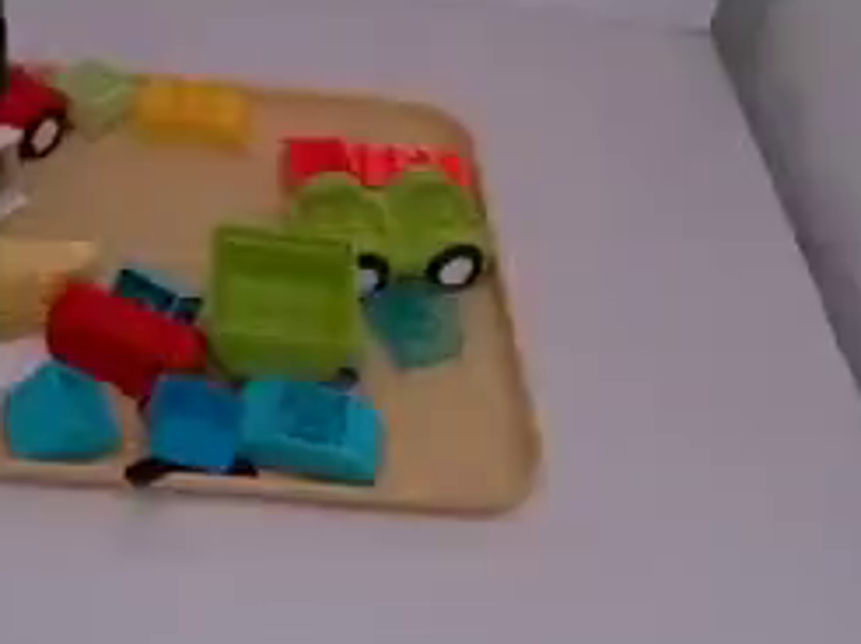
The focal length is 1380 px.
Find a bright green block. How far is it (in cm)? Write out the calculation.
Position in the image: (281, 299)
Edges: (204, 302), (358, 302)
Size in the image = 358 - 204 = 154 px
Real size: about 6.6 cm
Depth = focal length * real size / size in the image = 1380 * 6.6 / 154 = 59.1 cm
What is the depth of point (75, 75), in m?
0.715
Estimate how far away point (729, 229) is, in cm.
73.0
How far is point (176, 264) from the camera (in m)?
0.643
